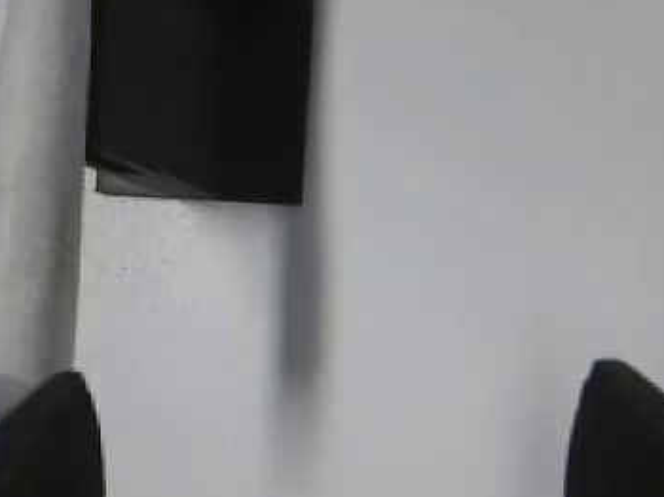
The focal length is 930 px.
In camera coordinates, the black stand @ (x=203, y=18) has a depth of 30.6cm.
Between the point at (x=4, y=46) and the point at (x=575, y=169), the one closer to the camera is the point at (x=4, y=46).
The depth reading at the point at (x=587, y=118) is 33.1cm.
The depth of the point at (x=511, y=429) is 32.8cm.
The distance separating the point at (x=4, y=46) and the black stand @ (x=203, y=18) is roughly 10.1cm.
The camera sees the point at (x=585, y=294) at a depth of 32.7cm.
